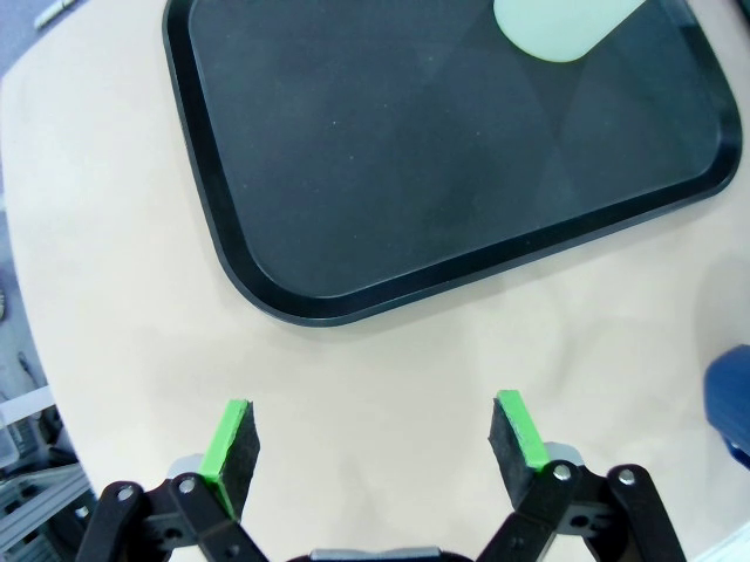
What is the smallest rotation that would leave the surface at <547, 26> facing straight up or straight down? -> Roughly 83°
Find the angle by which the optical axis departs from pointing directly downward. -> Roughly 5°
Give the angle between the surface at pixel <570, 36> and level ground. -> Roughly 85°
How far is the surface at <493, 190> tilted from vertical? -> Roughly 90°
